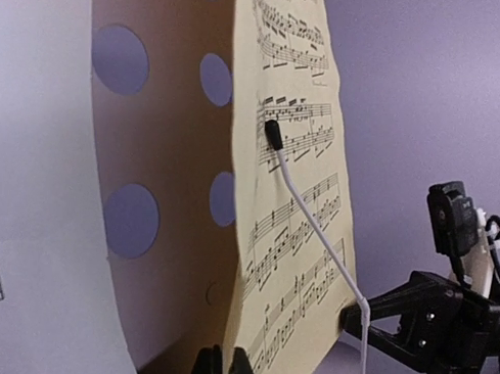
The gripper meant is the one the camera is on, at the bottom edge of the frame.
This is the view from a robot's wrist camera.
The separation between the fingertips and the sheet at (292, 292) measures 7.0 centimeters.
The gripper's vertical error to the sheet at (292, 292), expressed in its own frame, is 2.5 centimeters down.
